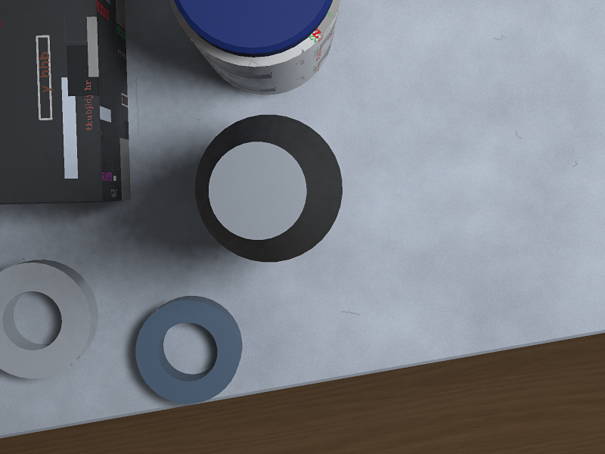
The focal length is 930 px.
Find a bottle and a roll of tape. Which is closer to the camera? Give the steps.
Bottle: at (268, 188), depth ≈ 28.3 cm
Roll of tape: at (177, 380), depth ≈ 50.0 cm
Compare the depths: 28.3 < 50.0
Closer: bottle
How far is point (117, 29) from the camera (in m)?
0.486
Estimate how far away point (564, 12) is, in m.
0.509
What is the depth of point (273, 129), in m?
0.355
